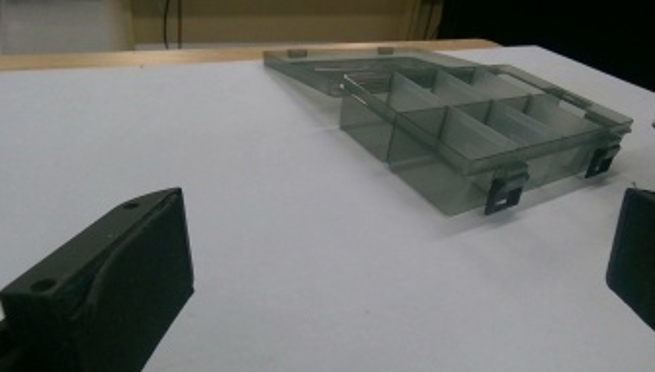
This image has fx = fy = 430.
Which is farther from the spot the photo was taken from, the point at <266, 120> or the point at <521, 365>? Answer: The point at <266, 120> is farther.
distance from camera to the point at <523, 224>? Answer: Depth: 10.2 inches.
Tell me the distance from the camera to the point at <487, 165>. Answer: It's roughly 9.3 inches from the lens.
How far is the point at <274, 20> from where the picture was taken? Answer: Roughly 64.5 inches.
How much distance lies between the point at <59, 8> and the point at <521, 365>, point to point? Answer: Close to 133.5 inches.
